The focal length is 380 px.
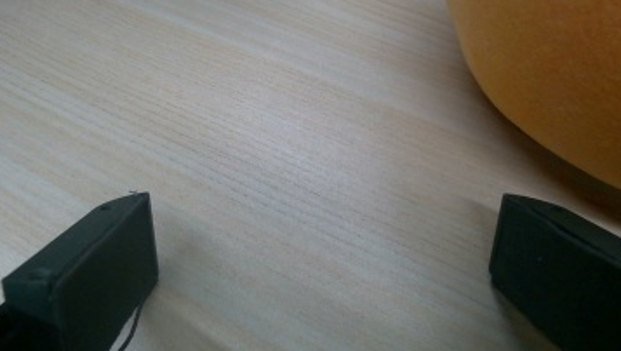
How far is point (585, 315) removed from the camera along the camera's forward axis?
0.216 ft

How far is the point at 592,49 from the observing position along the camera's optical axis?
0.076 metres

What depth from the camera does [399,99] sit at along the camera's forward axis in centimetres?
13.2

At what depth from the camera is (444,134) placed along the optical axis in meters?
0.126

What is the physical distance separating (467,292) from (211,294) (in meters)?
0.068

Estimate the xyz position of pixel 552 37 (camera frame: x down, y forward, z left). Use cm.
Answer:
(-2.9, 8.1, -5.0)

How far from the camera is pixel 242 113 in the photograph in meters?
0.127

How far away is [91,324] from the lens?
60 millimetres

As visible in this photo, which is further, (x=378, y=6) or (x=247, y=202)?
(x=378, y=6)

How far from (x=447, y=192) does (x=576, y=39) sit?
0.052 meters

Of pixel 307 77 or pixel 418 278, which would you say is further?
pixel 307 77

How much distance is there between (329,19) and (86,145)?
0.100m

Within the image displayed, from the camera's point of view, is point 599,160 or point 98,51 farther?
point 98,51

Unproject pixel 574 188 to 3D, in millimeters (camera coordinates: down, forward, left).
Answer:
(4, 119, -80)

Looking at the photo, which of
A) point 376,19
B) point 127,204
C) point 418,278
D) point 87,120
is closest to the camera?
point 127,204

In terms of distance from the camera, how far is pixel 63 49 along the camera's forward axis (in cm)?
13.8

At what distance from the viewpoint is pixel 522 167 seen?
122 mm

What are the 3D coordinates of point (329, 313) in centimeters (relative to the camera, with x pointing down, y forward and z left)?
(3.6, 9.8, -0.5)

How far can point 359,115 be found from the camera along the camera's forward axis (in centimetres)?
12.9

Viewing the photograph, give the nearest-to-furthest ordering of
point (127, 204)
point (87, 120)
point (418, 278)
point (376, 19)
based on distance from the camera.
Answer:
point (127, 204) → point (418, 278) → point (87, 120) → point (376, 19)

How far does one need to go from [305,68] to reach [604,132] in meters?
0.089

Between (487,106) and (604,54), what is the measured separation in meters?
0.058

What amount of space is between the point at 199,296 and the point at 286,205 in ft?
0.115
